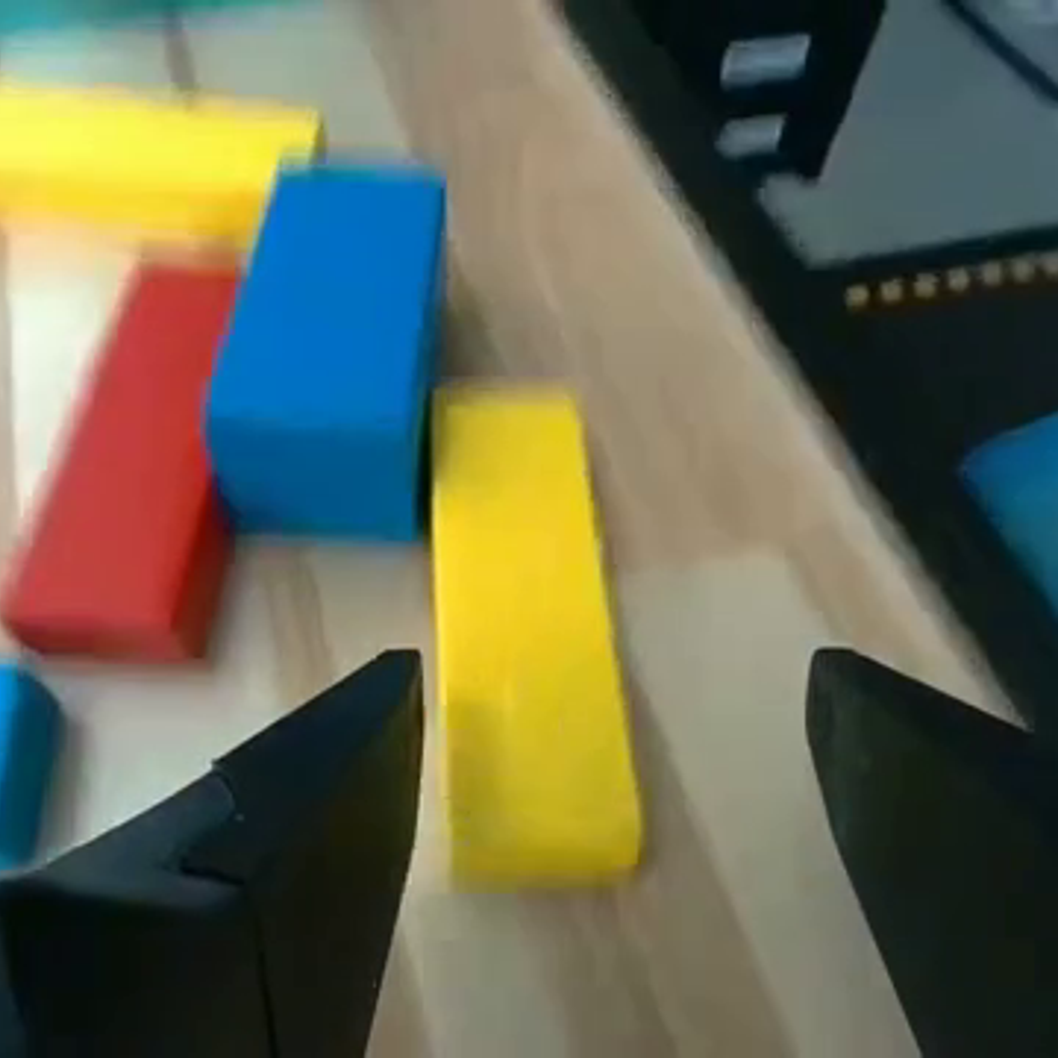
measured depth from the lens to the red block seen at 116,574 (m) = 0.13
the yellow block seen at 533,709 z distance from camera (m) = 0.13
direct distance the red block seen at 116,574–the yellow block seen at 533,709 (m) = 0.06
